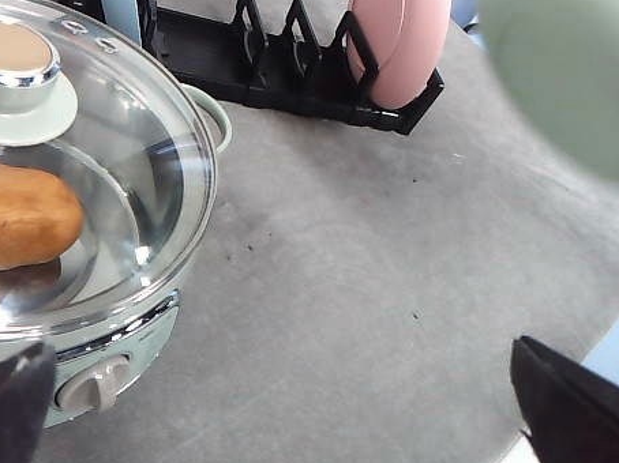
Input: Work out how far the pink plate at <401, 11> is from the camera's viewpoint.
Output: Looks like 631 mm.
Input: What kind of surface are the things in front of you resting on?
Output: A flat, mottled grey surface
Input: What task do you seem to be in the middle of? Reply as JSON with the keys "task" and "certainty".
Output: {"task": "handling kitchen items around a countertop pot and a dish rack", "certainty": "low"}
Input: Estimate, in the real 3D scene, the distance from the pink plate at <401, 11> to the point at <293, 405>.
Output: Roughly 406 mm.
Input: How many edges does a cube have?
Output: A cube has 12 edges.
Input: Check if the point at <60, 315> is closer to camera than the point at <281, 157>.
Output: Yes.
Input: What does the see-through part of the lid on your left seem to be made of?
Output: Clear glass
